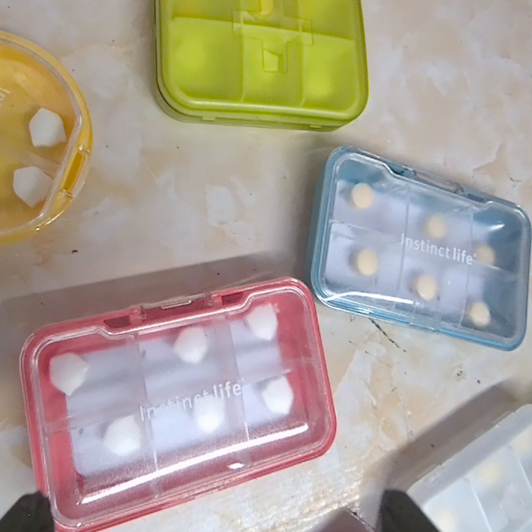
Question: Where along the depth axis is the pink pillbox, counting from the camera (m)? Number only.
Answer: 0.187

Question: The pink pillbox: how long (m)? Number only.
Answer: 0.115

